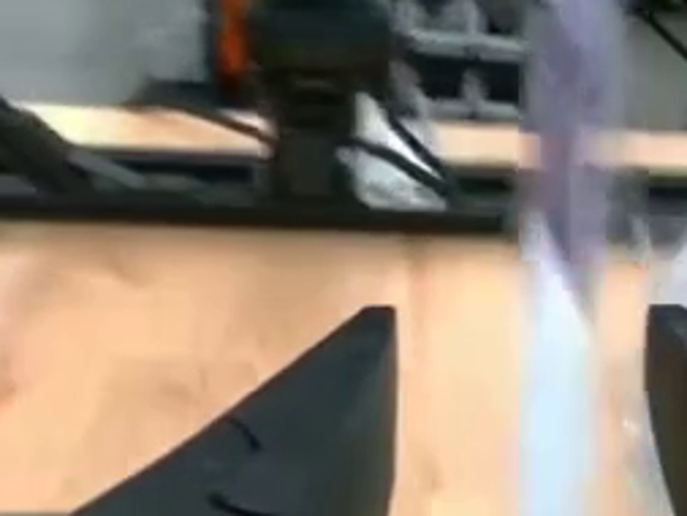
(1) How far away does the spot at pixel (267,468) sit from the point where this was shot, in meters? No need to be exact. Digits only.
Solution: 0.07
(2) How far is the spot at pixel (123,438) to the blurred toothbrush at (558,101), in meters? No need to be exact. Digits only.
Solution: 0.28
(3) What's the z-distance of the blurred toothbrush at (558,101) from the camera, in meters? No need to be exact. Digits only.
Solution: 0.15
(4) Checking: how far is the spot at pixel (169,392) from my camera right now, in meters? No need to be exact. Digits only.
Solution: 0.41
(5) Now find how far the spot at pixel (416,446) is from the spot at pixel (267,468). In meters, please. No need to be exact. Digits only.
Solution: 0.32
(6) Where along the depth axis is the spot at pixel (416,446), counting from the camera, in meters? No need to be exact. Digits only.
Solution: 0.38
(7) Is it the spot at pixel (205,142) or the spot at pixel (644,77) that's farther from the camera?
Solution: spot at pixel (644,77)
(8) how far away is the spot at pixel (389,213) from the camera in this shot
In meters, please. No need to be exact. Digits only.
Solution: 0.53
